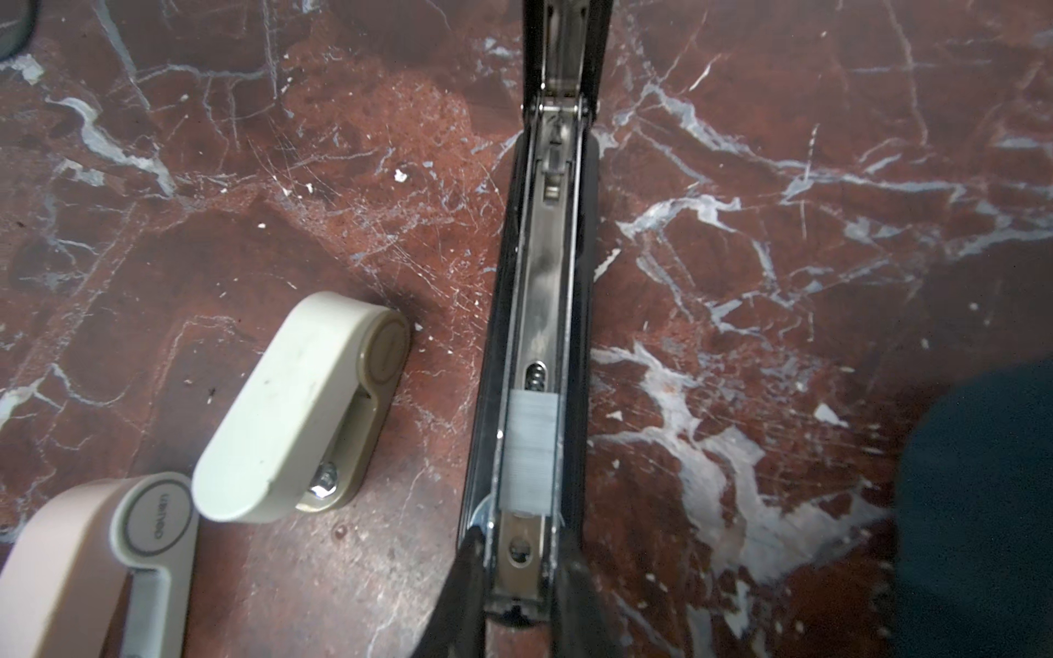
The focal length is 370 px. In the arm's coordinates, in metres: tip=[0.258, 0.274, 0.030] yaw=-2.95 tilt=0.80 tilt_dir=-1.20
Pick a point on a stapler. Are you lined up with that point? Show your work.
Stapler: pixel (111, 526)
Going straight down, the gripper lands at: (521, 528)
Offset right in the picture ~ -0.117 m
Offset up in the picture ~ 0.001 m
Picture right, in the arm's axes = (cos(yaw), sin(yaw)) = (cos(-2.95), sin(-2.95)) = (-0.982, -0.190)
Picture up, in the arm's axes = (-sin(yaw), cos(yaw)) = (0.190, -0.982)
Move = offset right * picture right + offset up * picture up = -0.117 * (-0.982, -0.190) + 0.001 * (0.190, -0.982) = (0.115, 0.021) m
New position = tip + move = (0.258, 0.274) + (0.115, 0.021) = (0.373, 0.295) m
Length of the move = sqrt(0.115**2 + 0.021**2) = 0.117 m
Lined up (within 0.02 m)? 0.117 >= 0.02, so no
